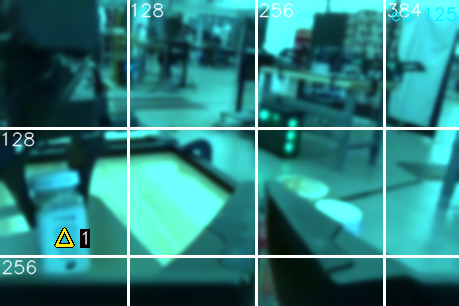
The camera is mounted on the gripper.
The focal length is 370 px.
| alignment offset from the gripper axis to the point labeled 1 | Left: 154 millimetres, down: 147 millimetres. |
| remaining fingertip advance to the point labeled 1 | 188 millimetres. |
